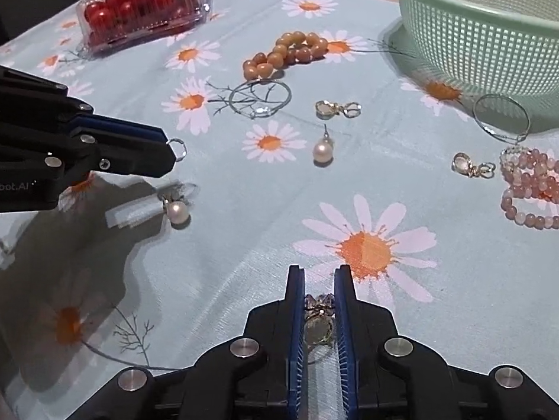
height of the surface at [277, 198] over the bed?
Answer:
Its height is 0.0 centimetres.
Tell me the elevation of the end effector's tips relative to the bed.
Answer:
I'd estimate 2.3 centimetres.
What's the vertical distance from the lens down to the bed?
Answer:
It's 14.4 centimetres up.
